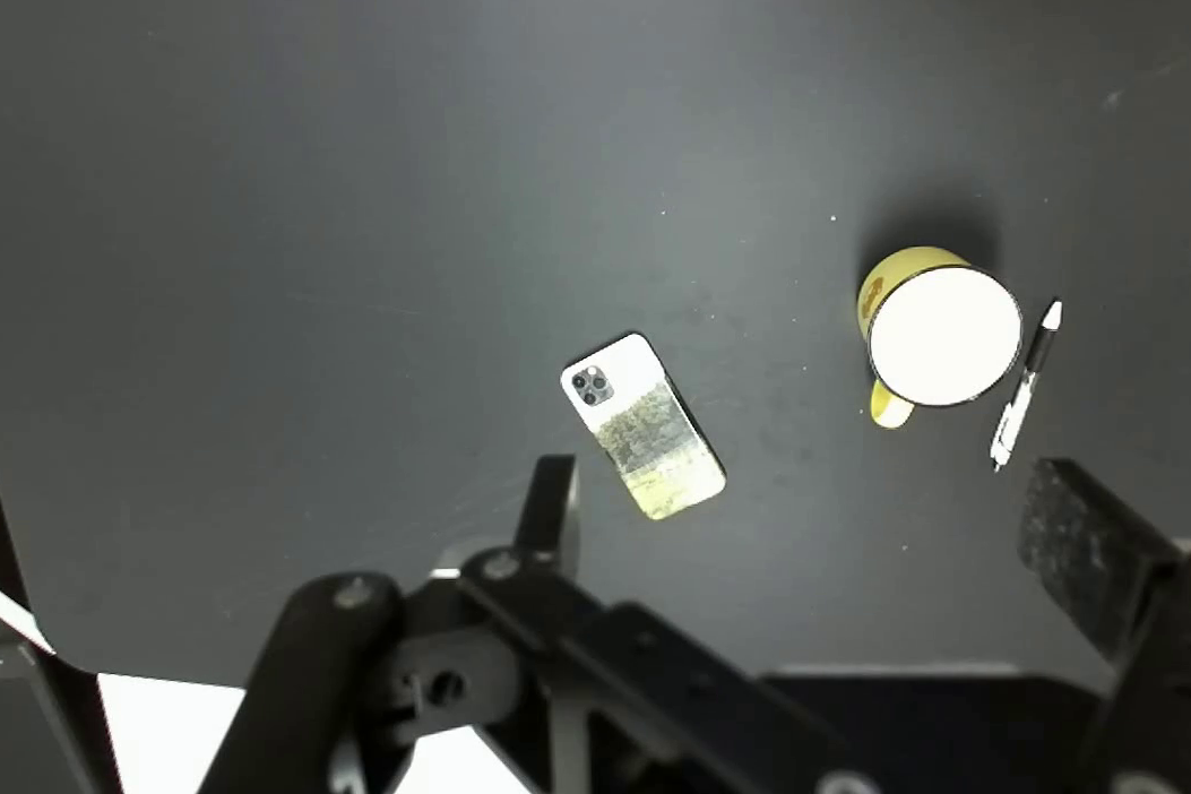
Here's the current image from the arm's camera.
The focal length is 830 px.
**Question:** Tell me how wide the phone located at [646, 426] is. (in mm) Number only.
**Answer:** 74

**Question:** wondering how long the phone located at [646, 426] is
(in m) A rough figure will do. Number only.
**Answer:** 0.15

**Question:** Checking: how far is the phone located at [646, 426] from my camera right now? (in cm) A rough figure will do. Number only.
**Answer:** 66

